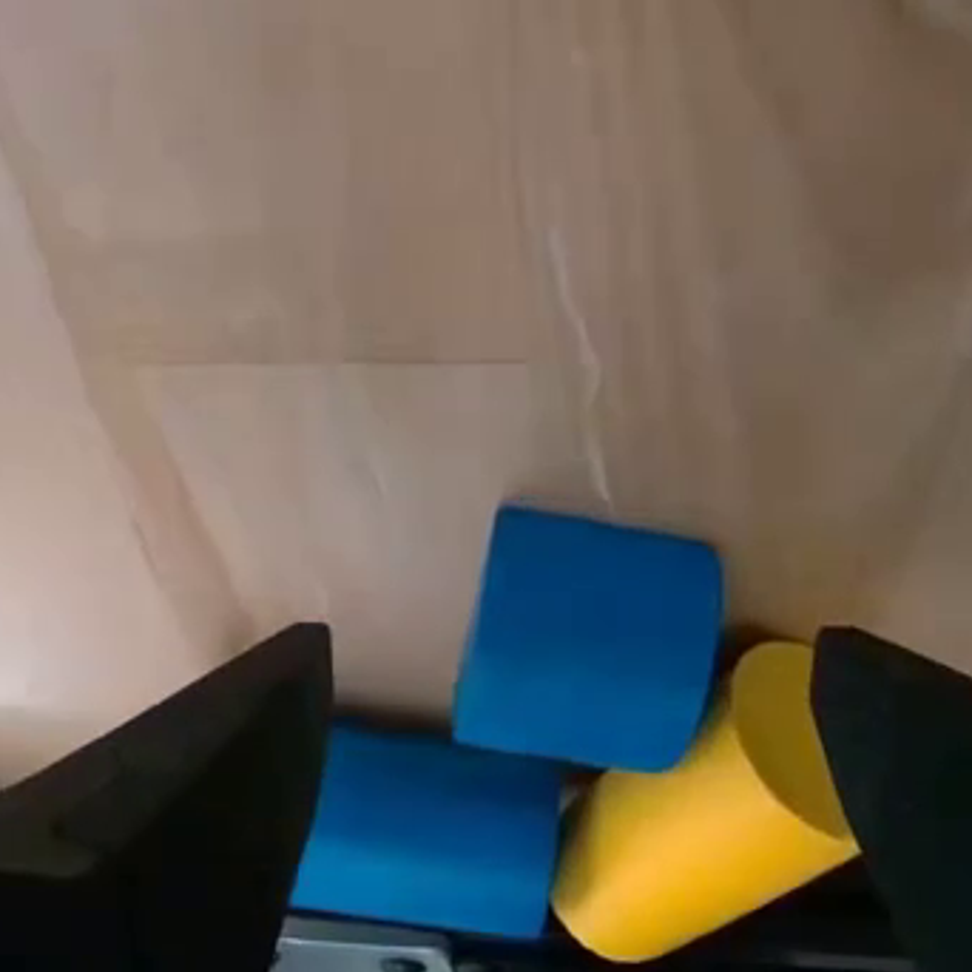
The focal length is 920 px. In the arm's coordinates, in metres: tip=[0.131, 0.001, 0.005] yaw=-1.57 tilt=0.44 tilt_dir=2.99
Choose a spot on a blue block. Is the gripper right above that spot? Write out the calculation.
Blue block: at (584, 683)
Where the gripper would land: (573, 636)
Offset right in the picture ≈ 0.001 m
Offset up in the picture ≈ -0.005 m
Picture right, in the arm's axes = (cos(yaw), sin(yaw)) = (cos(-1.57), sin(-1.57)) = (0.001, -1.000)
Picture up, in the arm's axes = (-sin(yaw), cos(yaw)) = (1.000, 0.001)
Move = offset right · picture right + offset up · picture up = 0.001 · (0.001, -1.000) + (-0.005) · (1.000, 0.001) = (-0.005, -0.001) m
Target = tip + move = (0.131, 0.001) + (-0.005, -0.001) = (0.126, 0.000) m
Distance to move = √((-0.005)² + (-0.001)²) = 0.005 m
Lined up (within 0.02 m)? 0.005 < 0.02, so yes
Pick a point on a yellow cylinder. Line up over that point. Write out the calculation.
Yellow cylinder: at (703, 837)
Where the gripper would land: (573, 636)
Offset right in the picture ≈ 0.019 m
Offset up in the picture ≈ -0.030 m
Picture right, in the arm's axes = (cos(yaw), sin(yaw)) = (cos(-1.57), sin(-1.57)) = (0.001, -1.000)
Picture up, in the arm's axes = (-sin(yaw), cos(yaw)) = (1.000, 0.001)
Move = offset right · picture right + offset up · picture up = 0.019 · (0.001, -1.000) + (-0.030) · (1.000, 0.001) = (-0.030, -0.019) m
Target = tip + move = (0.131, 0.001) + (-0.030, -0.019) = (0.101, -0.018) m
Distance to move = √((-0.030)² + (-0.019)²) = 0.036 m
Lined up already (within 0.02 m)? 0.036 ≥ 0.02, so no
